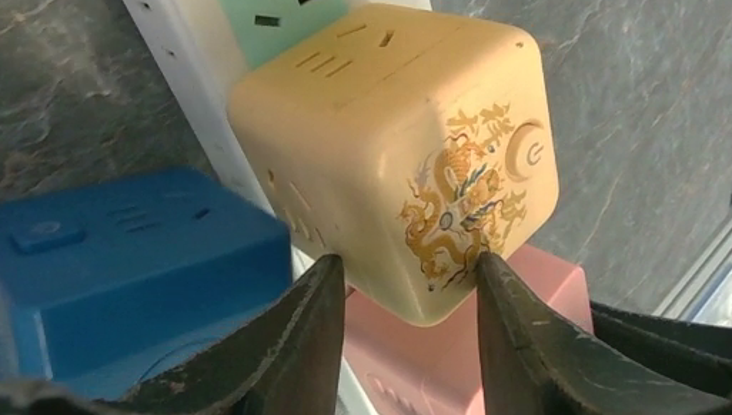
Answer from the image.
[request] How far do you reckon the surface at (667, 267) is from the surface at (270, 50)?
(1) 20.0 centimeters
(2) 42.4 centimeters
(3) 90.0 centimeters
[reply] 2
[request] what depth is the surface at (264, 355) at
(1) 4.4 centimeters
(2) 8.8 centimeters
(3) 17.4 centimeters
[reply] 2
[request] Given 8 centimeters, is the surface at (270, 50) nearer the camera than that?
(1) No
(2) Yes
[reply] 1
